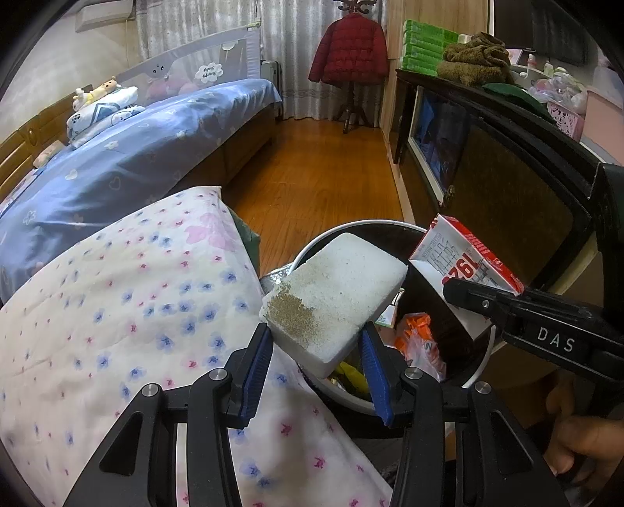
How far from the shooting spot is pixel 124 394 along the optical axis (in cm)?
12.3

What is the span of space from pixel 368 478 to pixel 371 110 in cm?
225.6

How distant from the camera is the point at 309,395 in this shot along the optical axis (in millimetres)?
143

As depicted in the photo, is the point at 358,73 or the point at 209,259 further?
the point at 358,73

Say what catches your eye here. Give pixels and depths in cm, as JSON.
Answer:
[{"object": "white foam block", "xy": [335, 300], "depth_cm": 12.0}, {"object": "flowered quilt", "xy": [117, 296], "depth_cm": 17.4}]

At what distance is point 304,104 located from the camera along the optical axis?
1.86 meters

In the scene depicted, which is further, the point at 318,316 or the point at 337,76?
the point at 337,76

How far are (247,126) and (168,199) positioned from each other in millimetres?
1067

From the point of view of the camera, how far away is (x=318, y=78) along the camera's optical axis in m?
1.50

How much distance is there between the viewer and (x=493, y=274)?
0.461ft

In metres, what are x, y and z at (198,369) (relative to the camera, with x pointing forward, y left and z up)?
(0.145, 0.078, -0.066)

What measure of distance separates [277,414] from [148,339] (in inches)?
4.48

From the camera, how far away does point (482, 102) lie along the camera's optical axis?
1.012ft

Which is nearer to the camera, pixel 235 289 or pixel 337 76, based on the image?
pixel 235 289

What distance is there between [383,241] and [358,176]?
114.2 cm

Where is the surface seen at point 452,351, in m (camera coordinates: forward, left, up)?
(0.222, -0.143, -0.083)

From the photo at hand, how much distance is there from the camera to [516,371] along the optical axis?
26.9cm

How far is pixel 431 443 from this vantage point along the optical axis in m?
0.05
